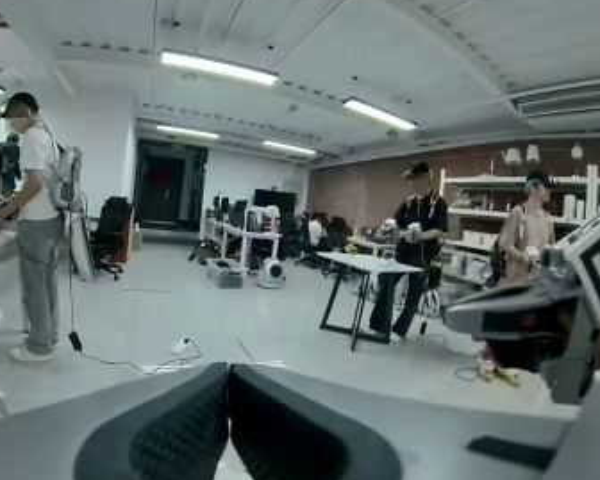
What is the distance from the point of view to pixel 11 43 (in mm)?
1585

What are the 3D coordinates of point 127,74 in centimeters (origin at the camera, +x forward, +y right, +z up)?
(288.7, -229.8, 240.0)

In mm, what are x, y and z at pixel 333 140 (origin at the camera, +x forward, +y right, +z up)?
(5718, 764, 2129)

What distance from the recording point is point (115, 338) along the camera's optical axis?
5.423 feet

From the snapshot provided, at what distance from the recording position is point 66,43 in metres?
1.909

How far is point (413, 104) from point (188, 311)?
412.7 centimetres

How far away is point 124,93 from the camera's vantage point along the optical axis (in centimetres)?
336.0

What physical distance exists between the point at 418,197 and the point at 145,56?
340.8 cm

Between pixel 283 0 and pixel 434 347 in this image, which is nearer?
pixel 283 0

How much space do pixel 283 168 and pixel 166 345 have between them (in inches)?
180.69

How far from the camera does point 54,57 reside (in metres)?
1.871

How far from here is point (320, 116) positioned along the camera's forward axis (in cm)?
466.2

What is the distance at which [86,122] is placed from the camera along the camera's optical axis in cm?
308.1

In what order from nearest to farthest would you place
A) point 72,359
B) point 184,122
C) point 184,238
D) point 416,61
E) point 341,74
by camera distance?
point 72,359 → point 416,61 → point 341,74 → point 184,122 → point 184,238

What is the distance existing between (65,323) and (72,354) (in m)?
0.492

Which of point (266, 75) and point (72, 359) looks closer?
point (72, 359)

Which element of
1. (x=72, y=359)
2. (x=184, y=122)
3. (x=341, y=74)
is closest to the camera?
(x=72, y=359)

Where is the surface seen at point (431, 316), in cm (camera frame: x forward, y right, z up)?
(356.9, 177.5, -100.7)

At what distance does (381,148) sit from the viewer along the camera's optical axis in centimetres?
546.1

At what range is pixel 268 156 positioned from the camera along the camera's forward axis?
17.909ft

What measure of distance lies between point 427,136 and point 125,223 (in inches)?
209.13

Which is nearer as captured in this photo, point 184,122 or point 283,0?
point 283,0

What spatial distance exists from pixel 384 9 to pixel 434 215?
1726 mm
